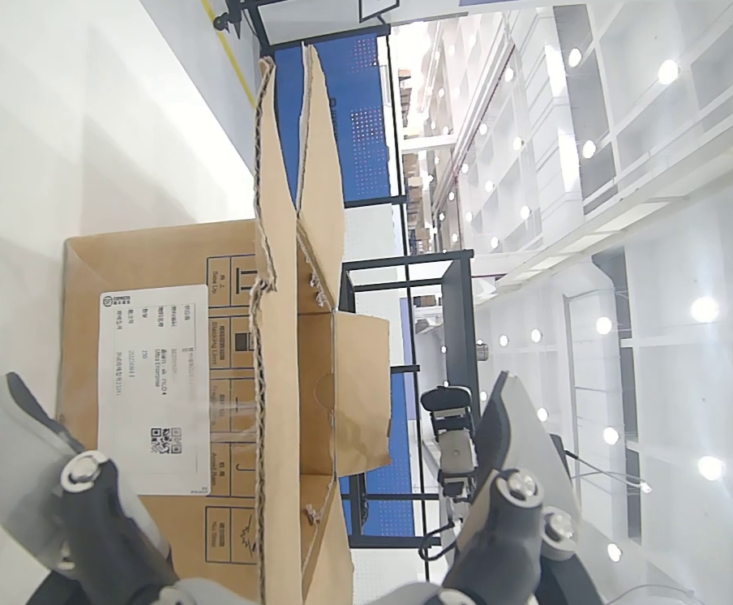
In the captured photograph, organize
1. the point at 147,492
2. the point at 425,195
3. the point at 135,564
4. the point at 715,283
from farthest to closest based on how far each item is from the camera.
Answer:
the point at 425,195 → the point at 715,283 → the point at 147,492 → the point at 135,564

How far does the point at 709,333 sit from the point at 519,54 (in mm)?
3728

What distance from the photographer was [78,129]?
26.8 centimetres

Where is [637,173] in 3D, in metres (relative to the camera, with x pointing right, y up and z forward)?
(2.776, 1.307, 4.467)

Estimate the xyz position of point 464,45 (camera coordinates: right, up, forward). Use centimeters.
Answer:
(114.0, 303.2, 511.9)

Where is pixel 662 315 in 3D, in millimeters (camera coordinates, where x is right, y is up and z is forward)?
(3166, -142, 4500)

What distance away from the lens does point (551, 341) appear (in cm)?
571.9

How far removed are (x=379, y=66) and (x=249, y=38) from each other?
3.578ft

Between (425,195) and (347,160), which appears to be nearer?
(347,160)

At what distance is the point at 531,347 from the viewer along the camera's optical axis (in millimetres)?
6025

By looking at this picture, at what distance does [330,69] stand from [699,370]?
4.573 meters

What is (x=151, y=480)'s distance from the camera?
208 millimetres

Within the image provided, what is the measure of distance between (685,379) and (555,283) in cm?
193.4

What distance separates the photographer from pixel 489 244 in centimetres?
590.0

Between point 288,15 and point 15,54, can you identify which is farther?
point 288,15

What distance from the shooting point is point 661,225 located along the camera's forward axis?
4.602 meters

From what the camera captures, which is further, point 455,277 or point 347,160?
point 347,160

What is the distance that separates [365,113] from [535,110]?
271.6 cm

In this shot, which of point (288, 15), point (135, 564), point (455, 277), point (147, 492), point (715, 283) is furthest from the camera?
point (715, 283)

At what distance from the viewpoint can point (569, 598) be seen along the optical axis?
70 mm

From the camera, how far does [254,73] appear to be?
3161 millimetres

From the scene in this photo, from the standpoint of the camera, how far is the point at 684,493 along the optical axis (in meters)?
4.164

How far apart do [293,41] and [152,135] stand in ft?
12.335
